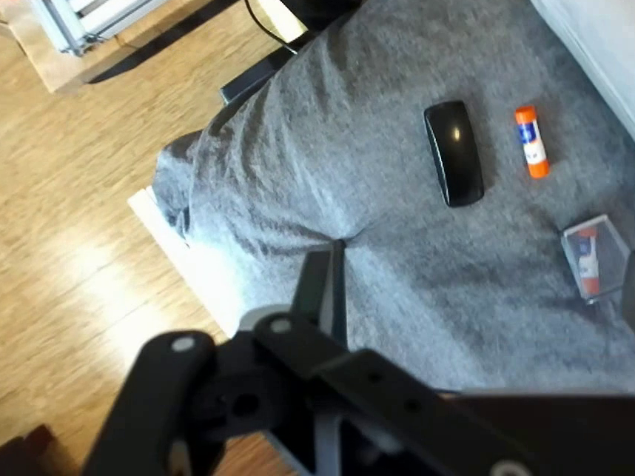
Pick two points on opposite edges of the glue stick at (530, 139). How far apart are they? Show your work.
Physical size ~ 10.8 cm
Opposite edges: (523, 106), (540, 178)
Size in the image = sqrt((540 - 523)**2 + (178 - 106)**2) = 74 px
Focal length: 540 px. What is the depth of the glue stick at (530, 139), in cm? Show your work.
Distance from the camera = focal length * physical size / size in the image = 540 * 10.8 / 74 = 78.8 cm
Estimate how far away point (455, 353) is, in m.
0.883
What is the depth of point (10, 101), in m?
1.422
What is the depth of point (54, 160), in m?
1.423
